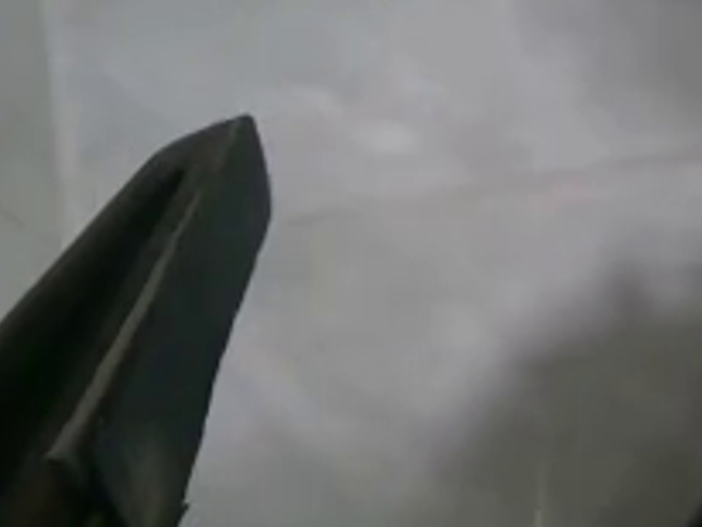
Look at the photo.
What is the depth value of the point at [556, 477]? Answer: It's about 765 millimeters away.
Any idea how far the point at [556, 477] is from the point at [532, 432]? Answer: Approximately 34 millimeters.
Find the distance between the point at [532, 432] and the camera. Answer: Roughly 771 millimeters from the viewpoint.
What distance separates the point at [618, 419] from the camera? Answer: Maybe 764 millimeters.
